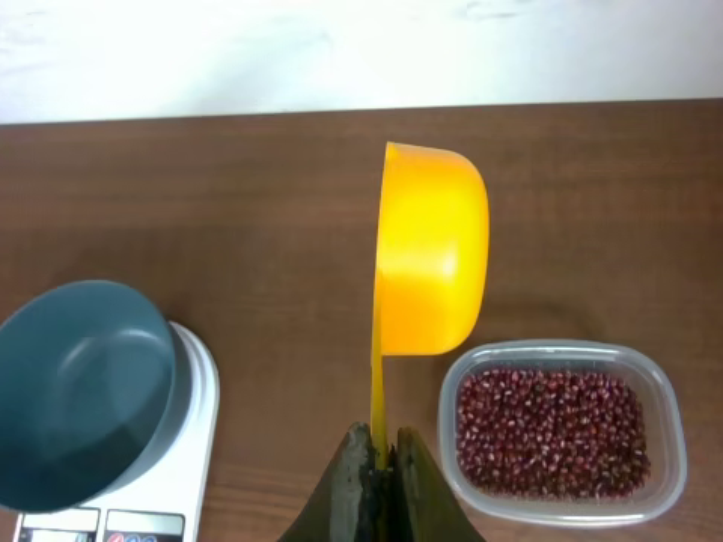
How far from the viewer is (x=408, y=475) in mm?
71

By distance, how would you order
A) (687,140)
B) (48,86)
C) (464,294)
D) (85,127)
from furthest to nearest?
1. (85,127)
2. (48,86)
3. (687,140)
4. (464,294)

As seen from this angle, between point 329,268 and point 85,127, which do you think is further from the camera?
point 85,127

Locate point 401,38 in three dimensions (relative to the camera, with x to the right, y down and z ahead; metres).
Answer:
(0.039, -0.224, 0.467)

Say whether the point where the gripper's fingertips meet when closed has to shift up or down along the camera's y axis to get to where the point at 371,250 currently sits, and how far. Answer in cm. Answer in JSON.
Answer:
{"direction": "up", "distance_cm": 5.5}

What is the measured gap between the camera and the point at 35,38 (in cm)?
50.9

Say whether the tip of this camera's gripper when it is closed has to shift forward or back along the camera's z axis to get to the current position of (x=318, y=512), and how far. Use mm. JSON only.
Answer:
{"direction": "back", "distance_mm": 33}

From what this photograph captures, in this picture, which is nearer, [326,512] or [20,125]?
[326,512]

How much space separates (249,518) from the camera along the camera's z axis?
1.335 feet

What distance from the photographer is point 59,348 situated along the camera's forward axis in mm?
432

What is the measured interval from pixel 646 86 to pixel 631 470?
387mm

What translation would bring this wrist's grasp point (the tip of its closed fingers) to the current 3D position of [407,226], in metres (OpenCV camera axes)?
(0.005, -0.045, 0.018)

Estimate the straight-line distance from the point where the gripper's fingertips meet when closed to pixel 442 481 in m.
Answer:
0.026

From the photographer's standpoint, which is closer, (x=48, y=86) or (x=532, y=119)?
(x=532, y=119)

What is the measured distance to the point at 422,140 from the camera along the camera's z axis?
20.99 inches

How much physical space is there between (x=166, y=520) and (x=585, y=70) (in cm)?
56.1

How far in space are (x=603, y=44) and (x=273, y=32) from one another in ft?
1.038

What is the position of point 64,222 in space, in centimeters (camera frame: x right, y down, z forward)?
(-33.2, -5.5, 56.4)

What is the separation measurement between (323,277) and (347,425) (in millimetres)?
143

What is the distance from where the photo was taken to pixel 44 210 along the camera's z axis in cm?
57.6

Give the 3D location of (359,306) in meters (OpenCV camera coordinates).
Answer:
(-0.001, 0.034, 0.467)

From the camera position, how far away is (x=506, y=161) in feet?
1.658

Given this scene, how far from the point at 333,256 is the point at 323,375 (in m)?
0.119

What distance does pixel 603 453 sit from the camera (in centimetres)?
34.4

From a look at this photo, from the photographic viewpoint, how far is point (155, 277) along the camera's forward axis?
0.515 metres

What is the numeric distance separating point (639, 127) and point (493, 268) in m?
0.228

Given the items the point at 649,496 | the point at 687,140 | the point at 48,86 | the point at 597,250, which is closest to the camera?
the point at 649,496
